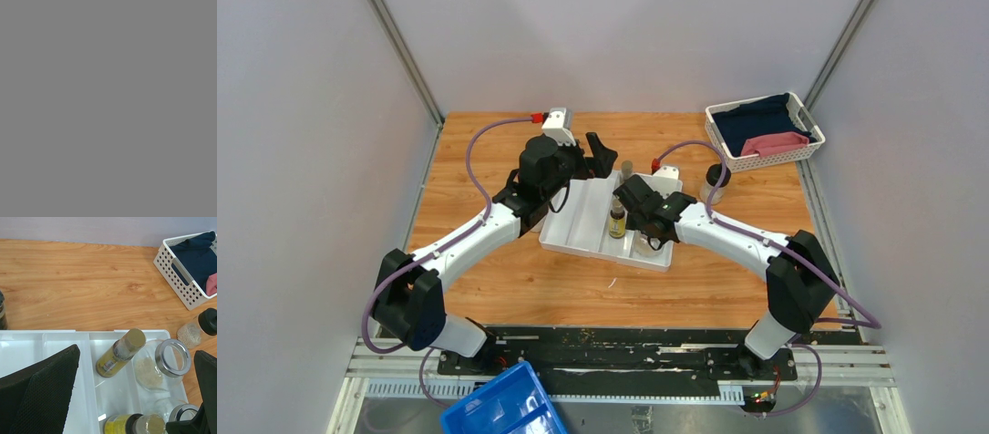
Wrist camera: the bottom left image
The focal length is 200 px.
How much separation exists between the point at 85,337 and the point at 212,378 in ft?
1.022

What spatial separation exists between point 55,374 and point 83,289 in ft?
1.247

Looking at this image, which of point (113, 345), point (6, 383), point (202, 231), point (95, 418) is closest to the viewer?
point (6, 383)

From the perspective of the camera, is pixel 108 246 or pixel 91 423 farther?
pixel 108 246

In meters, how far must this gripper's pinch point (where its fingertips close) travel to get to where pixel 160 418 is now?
0.128

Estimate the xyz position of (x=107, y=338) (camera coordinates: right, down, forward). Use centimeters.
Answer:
(0.0, 2.9, 42.4)

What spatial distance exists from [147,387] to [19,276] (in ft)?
1.154

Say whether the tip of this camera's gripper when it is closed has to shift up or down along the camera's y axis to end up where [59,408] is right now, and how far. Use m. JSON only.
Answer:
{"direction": "down", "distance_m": 0.028}

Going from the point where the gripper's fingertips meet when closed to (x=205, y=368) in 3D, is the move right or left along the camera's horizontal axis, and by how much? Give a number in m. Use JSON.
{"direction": "right", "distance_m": 0.040}

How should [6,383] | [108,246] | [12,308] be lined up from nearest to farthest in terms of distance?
[6,383] → [12,308] → [108,246]

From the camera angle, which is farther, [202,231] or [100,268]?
[202,231]

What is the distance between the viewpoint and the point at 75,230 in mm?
500

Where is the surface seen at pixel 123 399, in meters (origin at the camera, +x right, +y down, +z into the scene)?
(0.030, 0.145, 0.378)

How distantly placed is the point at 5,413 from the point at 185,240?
2.118 ft

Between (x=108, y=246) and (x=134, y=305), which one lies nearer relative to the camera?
(x=134, y=305)

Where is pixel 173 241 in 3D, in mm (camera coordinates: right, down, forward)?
(192, -249, 554)

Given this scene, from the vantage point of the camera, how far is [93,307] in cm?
45.9

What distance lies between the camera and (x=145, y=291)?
1.744 ft

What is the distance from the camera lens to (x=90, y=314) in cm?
44.8

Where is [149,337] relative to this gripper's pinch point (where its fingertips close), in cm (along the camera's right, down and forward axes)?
(7.4, 0.9, 30.4)

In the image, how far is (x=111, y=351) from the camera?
0.314m

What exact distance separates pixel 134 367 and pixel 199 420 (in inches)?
8.53

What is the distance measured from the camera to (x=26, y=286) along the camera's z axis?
434mm

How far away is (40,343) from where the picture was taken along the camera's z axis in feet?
1.265

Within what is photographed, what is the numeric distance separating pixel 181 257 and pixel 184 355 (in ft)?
1.153

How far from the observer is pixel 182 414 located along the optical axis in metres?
0.285

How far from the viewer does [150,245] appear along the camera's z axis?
0.627 metres
